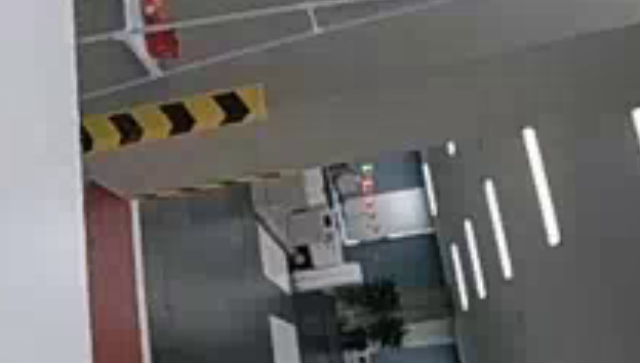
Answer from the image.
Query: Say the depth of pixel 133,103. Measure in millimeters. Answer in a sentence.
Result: Along the camera's viewing axis, pixel 133,103 is 2277 millimeters out.
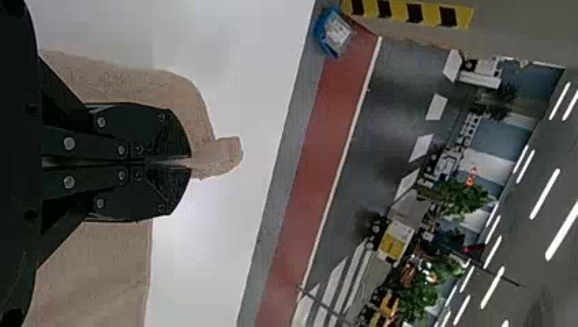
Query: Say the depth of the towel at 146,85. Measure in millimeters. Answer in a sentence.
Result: Along the camera's viewing axis, the towel at 146,85 is 290 millimeters out.
